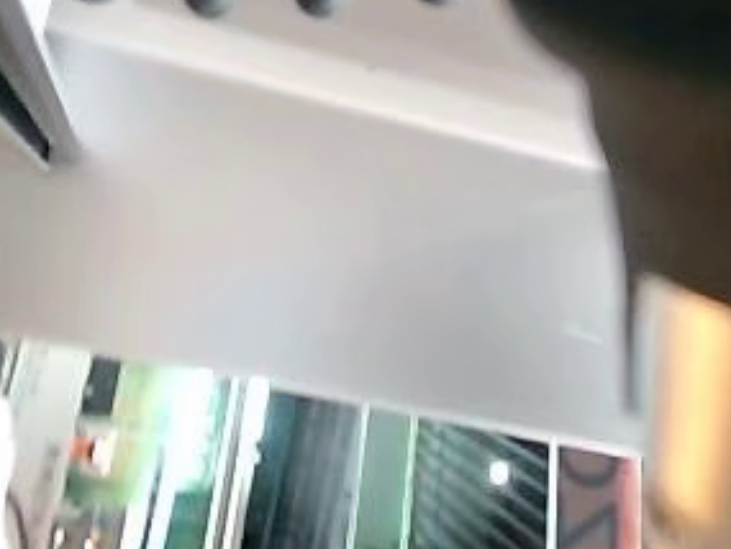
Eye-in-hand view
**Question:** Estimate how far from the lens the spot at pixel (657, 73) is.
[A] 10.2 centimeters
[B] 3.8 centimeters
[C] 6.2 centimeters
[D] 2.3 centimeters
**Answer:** C

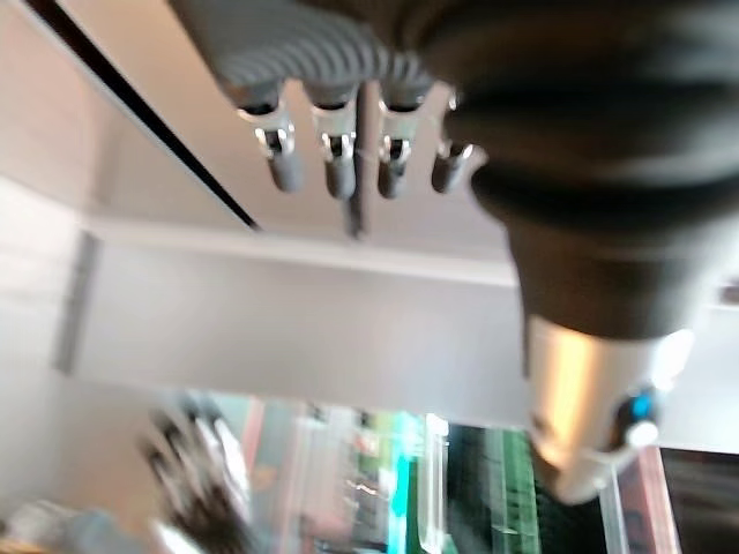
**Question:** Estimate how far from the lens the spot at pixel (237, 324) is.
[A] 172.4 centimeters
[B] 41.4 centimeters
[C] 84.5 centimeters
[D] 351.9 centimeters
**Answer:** C

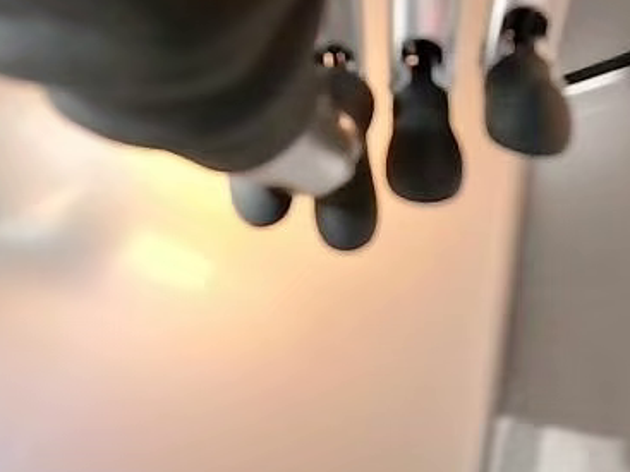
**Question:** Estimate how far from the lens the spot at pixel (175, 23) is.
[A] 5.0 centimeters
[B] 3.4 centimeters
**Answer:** A

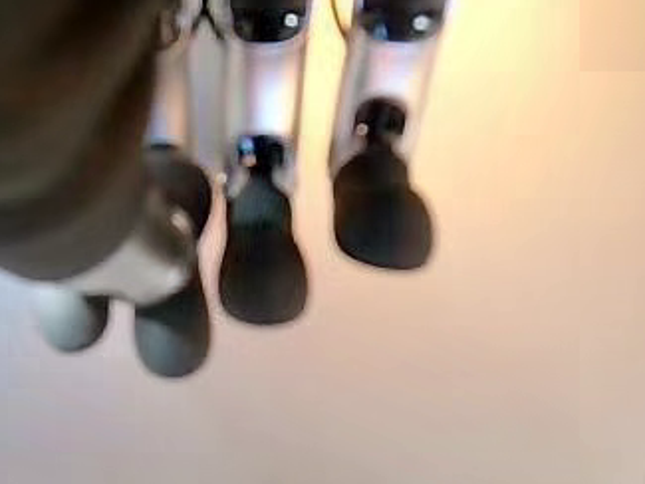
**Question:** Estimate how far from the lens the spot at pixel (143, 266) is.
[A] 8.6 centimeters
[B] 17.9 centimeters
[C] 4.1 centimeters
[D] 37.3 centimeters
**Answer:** A

